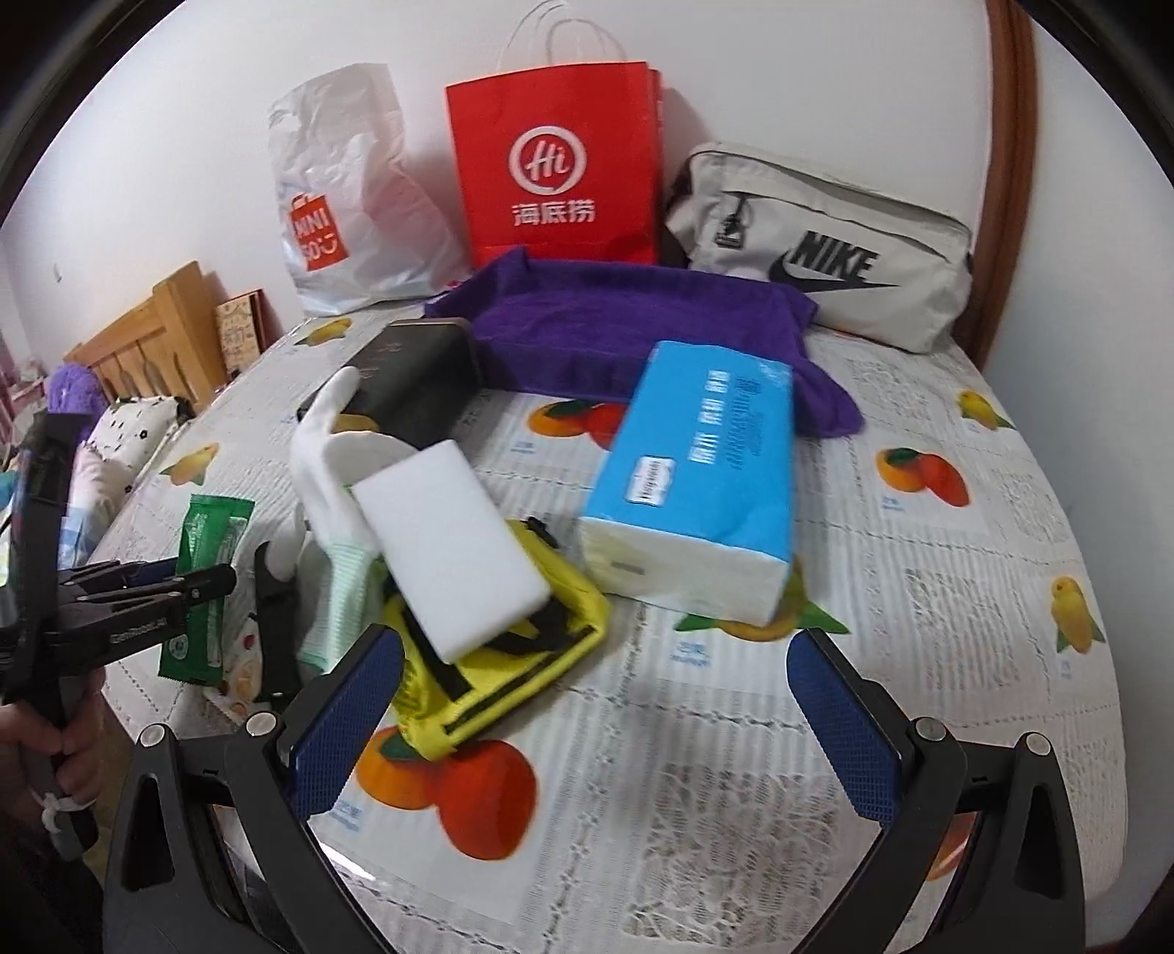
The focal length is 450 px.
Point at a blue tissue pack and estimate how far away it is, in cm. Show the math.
Location: (698, 470)
Edge pixels: (605, 456), (795, 503)
Size in pixels = √((795 - 605)² + (503 - 456)²) = 196 px
Physical size ≈ 8.6 cm
Distance = focal length × physical size / size in pixels = 450 × 8.6 / 196 = 19.7 cm
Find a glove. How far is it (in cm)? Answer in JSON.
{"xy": [323, 441], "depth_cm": 18.1}
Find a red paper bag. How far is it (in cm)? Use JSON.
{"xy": [558, 162], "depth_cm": 39.0}
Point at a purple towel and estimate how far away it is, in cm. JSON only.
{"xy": [632, 331], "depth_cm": 39.3}
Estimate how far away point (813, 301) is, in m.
0.38
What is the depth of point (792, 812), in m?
0.14
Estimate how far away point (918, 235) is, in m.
0.33
